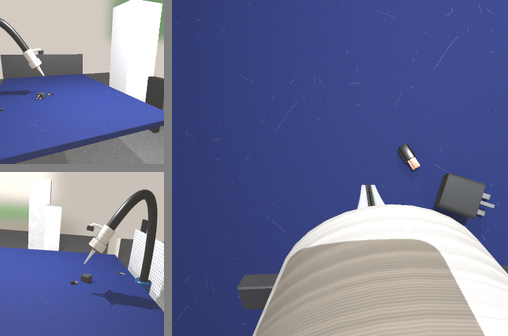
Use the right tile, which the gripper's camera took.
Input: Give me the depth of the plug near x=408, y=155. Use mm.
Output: Looks like 258 millimeters.
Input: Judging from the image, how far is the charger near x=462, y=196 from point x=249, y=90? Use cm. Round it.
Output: Estimated: 40 centimeters.
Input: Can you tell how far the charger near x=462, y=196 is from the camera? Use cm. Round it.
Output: Somewhere near 21 centimeters.
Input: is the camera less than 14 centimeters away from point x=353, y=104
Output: no
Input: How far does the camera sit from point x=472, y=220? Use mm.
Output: The depth is 234 millimeters.
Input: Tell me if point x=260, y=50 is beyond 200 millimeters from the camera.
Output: yes
